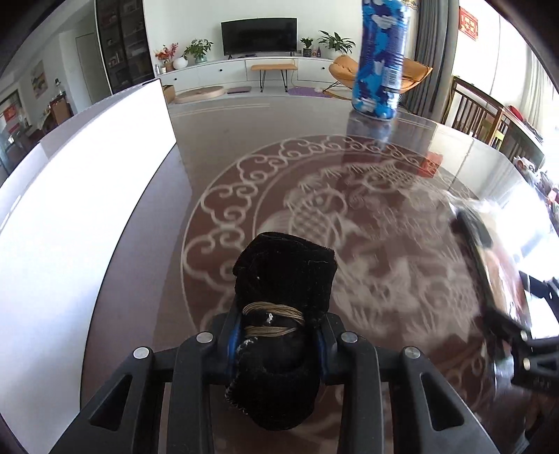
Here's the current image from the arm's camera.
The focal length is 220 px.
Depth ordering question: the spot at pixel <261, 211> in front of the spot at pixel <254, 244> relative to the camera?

No.

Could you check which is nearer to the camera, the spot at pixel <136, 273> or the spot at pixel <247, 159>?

spot at pixel <136, 273>

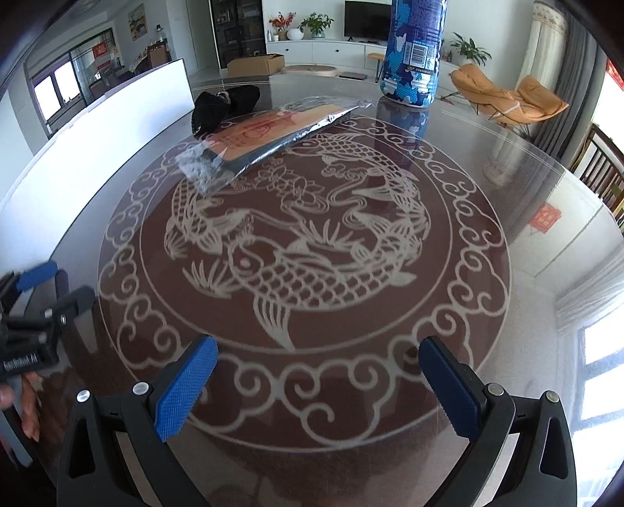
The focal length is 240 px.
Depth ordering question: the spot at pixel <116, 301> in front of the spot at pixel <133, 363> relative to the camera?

No.

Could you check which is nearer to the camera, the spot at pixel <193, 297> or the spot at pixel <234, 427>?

spot at pixel <234, 427>

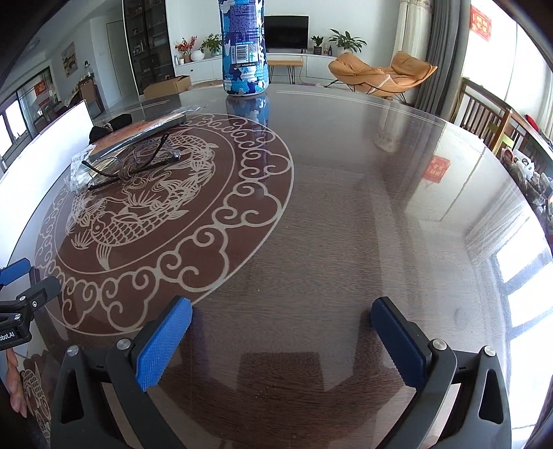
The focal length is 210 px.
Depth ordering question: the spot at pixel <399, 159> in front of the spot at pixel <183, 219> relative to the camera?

No.

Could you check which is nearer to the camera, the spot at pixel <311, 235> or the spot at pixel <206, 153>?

spot at pixel <311, 235>

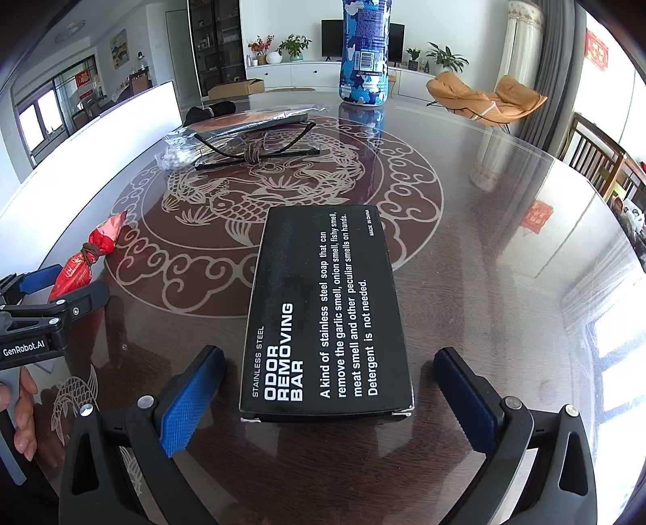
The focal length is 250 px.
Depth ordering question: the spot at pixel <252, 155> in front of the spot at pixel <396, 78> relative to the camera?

Yes.

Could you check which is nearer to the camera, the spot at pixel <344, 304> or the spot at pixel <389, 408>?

spot at pixel <389, 408>

